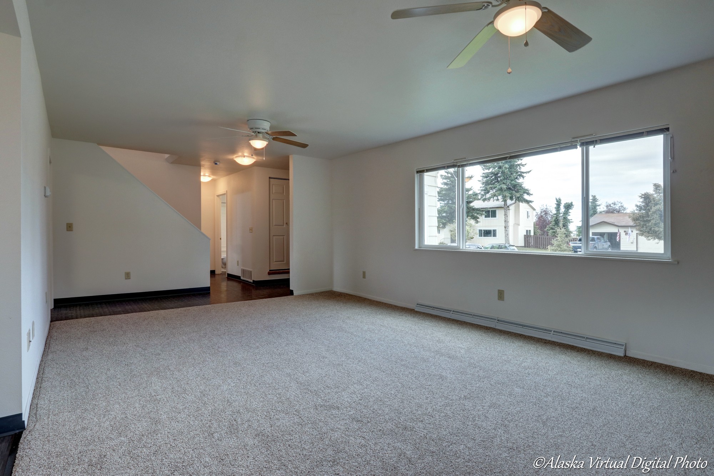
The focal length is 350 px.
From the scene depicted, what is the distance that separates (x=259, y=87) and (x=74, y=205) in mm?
3964

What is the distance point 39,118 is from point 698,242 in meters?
5.68

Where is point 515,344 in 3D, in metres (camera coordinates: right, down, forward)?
(1.56, 1.04, 3.46)

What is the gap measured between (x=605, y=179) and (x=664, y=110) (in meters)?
0.68

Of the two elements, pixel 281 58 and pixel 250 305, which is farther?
pixel 250 305

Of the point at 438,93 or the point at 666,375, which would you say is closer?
the point at 666,375

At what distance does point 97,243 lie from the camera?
547 centimetres

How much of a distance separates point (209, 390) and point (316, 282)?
3.94 m

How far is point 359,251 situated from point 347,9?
13.7 ft

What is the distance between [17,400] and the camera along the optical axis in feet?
6.48

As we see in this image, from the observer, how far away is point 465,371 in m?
2.78

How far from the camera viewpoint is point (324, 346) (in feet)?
11.1

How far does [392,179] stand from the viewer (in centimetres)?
539

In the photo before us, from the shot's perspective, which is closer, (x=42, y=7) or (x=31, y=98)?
(x=42, y=7)

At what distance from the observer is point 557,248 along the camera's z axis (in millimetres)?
3652

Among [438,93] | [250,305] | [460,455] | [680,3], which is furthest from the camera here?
[250,305]

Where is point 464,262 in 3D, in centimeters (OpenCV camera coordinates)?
(137, 32, 445)

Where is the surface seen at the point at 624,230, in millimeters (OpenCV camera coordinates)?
(2439, -65, 3207)

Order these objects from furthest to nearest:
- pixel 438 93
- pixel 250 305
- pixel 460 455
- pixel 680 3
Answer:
pixel 250 305
pixel 438 93
pixel 680 3
pixel 460 455

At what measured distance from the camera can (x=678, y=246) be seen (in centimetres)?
288

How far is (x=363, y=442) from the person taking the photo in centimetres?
183

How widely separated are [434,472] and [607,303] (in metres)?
2.60

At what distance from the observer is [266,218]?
291 inches
